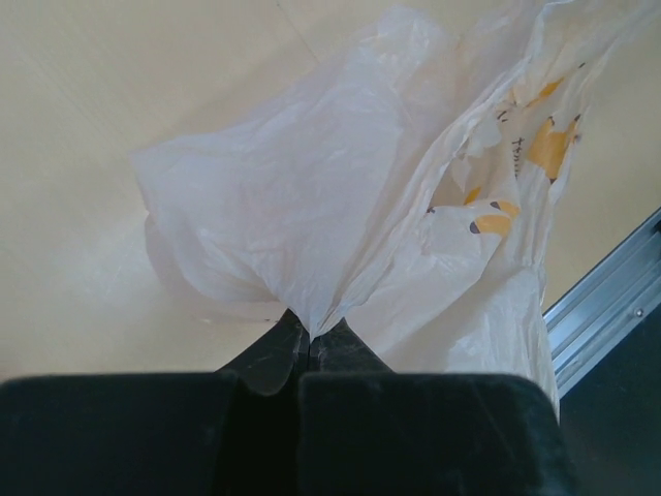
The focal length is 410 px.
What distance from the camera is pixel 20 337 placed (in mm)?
316

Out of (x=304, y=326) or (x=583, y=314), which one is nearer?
(x=304, y=326)

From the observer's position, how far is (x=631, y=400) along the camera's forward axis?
463mm

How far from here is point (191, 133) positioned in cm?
33.6

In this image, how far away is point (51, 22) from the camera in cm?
30.6

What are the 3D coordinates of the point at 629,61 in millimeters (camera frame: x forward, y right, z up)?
(432, 320, 208)

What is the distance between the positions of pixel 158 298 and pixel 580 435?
471 millimetres

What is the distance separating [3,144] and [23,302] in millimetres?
122

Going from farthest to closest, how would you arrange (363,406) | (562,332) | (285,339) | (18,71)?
(562,332), (18,71), (285,339), (363,406)

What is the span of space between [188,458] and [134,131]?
350 millimetres

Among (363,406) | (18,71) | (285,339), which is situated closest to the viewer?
(363,406)

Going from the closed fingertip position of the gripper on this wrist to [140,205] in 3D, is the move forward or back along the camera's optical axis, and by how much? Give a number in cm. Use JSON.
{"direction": "forward", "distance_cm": 18.1}

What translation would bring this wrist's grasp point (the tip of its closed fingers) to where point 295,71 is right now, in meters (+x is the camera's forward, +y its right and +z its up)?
(0.202, -0.027, 0.175)

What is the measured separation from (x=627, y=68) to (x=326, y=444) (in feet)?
1.823

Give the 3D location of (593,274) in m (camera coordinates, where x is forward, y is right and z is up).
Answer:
(0.440, 0.286, -0.023)

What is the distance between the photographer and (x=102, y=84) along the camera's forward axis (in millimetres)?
318

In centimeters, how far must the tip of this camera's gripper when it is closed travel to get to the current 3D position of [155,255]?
23.4

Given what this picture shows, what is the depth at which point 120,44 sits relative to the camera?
31.8cm

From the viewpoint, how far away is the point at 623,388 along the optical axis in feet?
1.506

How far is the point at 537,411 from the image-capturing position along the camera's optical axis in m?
0.032

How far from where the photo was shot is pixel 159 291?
1.110 ft

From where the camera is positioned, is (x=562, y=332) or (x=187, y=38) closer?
(x=187, y=38)

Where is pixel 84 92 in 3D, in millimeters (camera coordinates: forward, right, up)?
(315, -196, 127)

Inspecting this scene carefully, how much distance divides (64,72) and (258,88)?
14.9cm

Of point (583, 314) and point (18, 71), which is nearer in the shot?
point (18, 71)

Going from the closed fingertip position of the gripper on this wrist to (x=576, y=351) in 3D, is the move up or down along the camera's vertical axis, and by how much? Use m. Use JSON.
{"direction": "down", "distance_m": 0.092}

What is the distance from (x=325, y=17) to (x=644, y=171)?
1.263 ft
